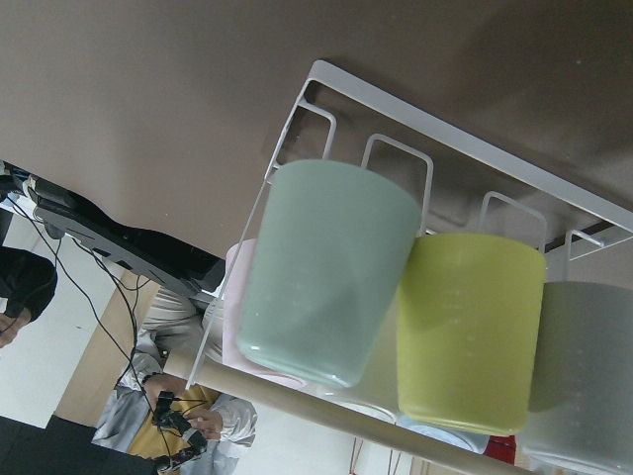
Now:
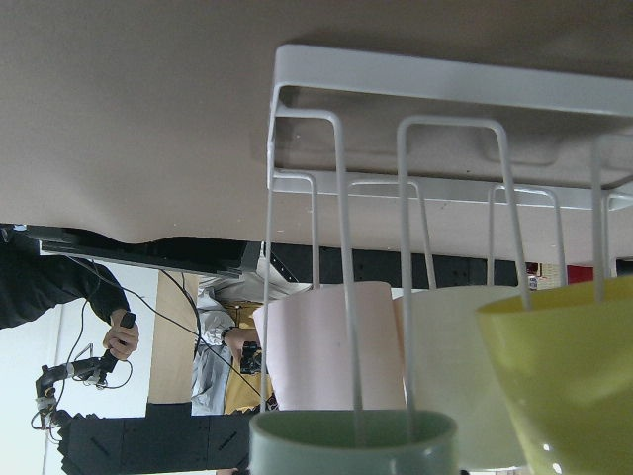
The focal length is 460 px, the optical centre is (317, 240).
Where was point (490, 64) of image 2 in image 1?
[432, 110]
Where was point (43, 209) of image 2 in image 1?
[68, 162]
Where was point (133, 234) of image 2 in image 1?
[126, 212]
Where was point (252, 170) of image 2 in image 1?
[257, 165]
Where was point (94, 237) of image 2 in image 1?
[90, 207]
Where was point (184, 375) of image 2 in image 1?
[101, 397]
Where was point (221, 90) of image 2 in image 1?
[264, 81]
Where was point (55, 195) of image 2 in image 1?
[90, 148]
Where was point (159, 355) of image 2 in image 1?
[83, 370]
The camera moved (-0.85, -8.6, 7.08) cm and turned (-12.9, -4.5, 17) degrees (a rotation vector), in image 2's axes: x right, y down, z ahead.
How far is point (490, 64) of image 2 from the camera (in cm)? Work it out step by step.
Match in image 1: (432, 110)
Lens distortion: small
Without the rotation = (432, 110) rotated by (12.9, 4.5, -17) degrees = (420, -53)
Parallax in y = -53 - 64 = -117 px
Pixels from centre = -53 - 240 = -293 px
Depth = (focal length × move down - pixels from centre × move ahead) / parallax = (460 × (-8.6) - (-293) × 7.08) / (-117) = (-3956 - (-2074.44)) / (-117) = -1881.56 / (-117) = 16.1 cm
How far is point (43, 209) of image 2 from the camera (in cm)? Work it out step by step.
Match in image 1: (68, 162)
Lens distortion: small
Without the rotation = (68, 162) rotated by (12.9, 4.5, -17) degrees = (75, 130)
Parallax in y = 130 - 209 = -79 px
Pixels from centre = 130 - 240 = -110 px
Depth = (focal length × move down - pixels from centre × move ahead) / parallax = (460 × (-8.6) - (-110) × 7.08) / (-79) = (-3956 - (-778.8)) / (-79) = -3177.2 / (-79) = 40.2 cm
